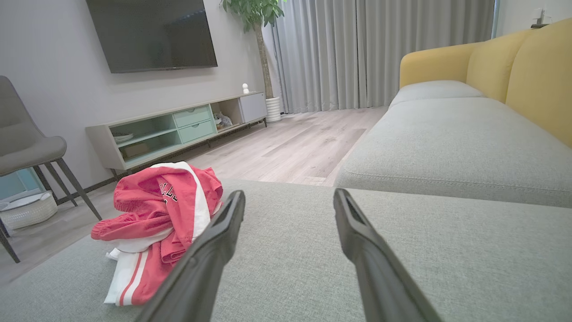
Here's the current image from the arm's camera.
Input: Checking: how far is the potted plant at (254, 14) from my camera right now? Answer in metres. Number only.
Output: 2.91
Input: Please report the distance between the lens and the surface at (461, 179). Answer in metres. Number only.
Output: 0.46
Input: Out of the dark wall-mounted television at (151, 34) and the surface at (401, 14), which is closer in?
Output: dark wall-mounted television at (151, 34)
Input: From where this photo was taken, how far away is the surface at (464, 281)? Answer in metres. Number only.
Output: 0.20
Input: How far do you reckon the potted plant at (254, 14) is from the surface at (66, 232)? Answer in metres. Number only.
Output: 3.15
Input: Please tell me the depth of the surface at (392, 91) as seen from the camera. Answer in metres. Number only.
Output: 3.13
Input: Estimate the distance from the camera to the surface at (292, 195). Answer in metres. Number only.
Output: 0.43
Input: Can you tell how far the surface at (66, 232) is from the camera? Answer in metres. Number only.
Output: 1.28
